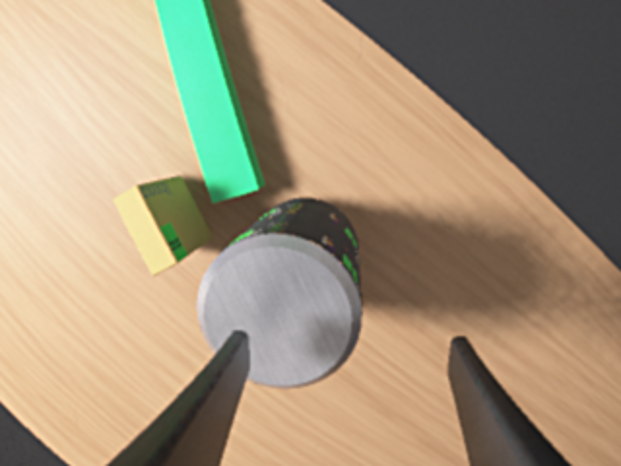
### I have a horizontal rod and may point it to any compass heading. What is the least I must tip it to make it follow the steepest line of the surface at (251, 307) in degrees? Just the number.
0

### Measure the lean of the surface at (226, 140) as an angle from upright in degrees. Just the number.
90

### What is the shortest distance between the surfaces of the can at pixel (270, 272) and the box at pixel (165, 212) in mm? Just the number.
28

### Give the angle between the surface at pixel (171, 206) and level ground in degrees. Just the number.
90

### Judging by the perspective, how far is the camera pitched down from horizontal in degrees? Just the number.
78

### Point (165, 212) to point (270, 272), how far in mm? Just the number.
103

